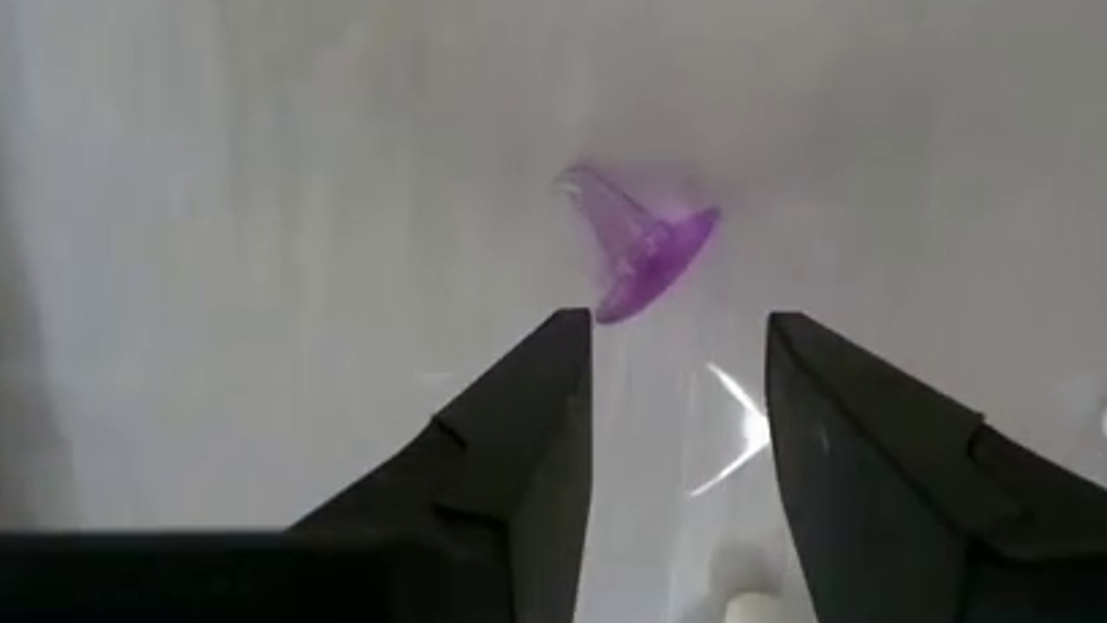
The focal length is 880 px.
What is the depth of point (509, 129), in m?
0.129
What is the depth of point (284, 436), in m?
0.143
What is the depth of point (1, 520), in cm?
14.4
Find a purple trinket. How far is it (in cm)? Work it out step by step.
Pixel: (643, 243)
Opposite edges: (600, 242), (718, 212)
Size in pixels = √((718 - 600)² + (242 - 212)²) = 122 px
Physical size ≈ 1.9 cm
Distance = focal length × physical size / size in pixels = 880 × 1.9 / 122 = 13.7 cm
